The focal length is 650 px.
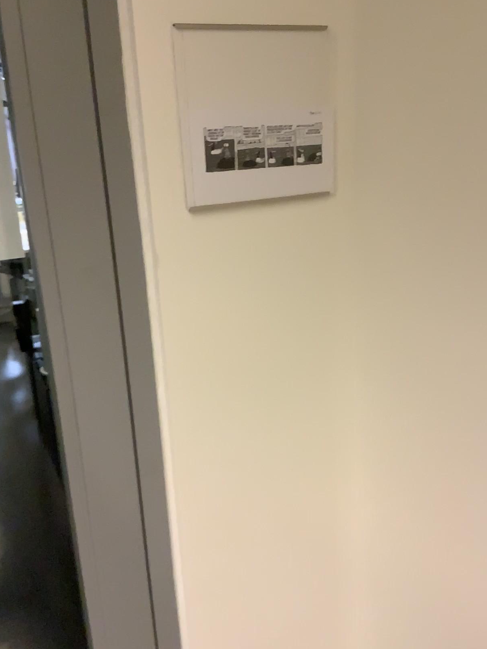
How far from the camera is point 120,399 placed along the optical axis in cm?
87

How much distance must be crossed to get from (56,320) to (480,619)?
2.15 feet

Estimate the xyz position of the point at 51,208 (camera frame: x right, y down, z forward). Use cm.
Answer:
(-23, -14, 77)

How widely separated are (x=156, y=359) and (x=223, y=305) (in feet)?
0.38

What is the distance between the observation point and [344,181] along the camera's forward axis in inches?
35.8

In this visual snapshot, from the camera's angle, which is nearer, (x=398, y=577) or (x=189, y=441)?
(x=189, y=441)

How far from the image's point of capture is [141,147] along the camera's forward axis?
31.0 inches

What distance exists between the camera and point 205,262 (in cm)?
85

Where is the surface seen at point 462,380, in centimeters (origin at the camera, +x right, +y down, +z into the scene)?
(26, 7, 78)

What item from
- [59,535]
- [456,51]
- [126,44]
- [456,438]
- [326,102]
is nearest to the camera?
[456,51]

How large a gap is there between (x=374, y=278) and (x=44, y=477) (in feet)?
8.57

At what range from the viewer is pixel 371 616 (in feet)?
3.53

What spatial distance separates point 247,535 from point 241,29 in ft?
2.34

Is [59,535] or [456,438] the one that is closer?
[456,438]

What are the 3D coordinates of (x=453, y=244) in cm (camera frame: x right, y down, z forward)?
(25, -9, 76)

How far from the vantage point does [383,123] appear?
83cm

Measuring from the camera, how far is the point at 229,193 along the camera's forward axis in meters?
0.84

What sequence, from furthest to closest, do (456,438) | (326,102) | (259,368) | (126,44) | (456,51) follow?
1. (259,368)
2. (326,102)
3. (456,438)
4. (126,44)
5. (456,51)

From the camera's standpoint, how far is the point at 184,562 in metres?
0.95

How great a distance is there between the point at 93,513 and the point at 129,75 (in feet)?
1.88

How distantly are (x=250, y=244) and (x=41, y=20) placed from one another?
364 mm

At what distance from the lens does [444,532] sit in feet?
2.85

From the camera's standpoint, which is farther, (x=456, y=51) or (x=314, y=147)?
(x=314, y=147)
